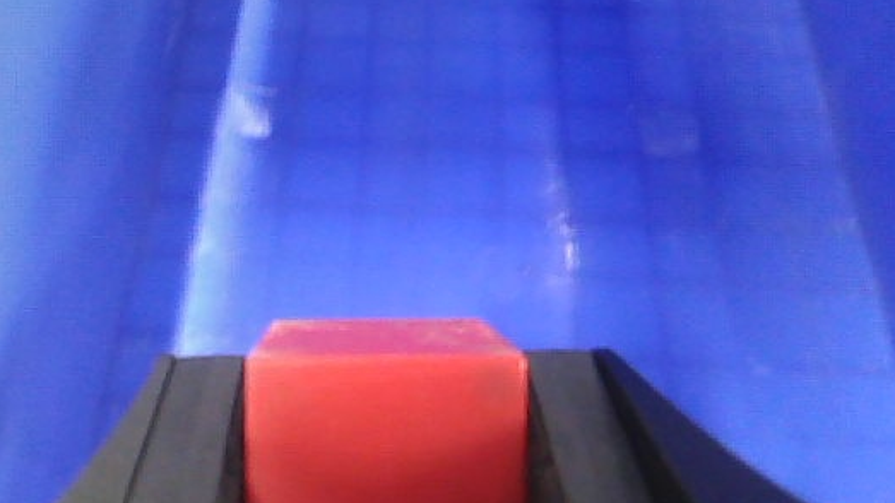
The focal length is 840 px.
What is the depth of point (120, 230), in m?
0.34
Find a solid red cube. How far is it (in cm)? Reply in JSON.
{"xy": [389, 423], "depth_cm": 9.5}
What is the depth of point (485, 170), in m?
0.39
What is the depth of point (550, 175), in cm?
38.7
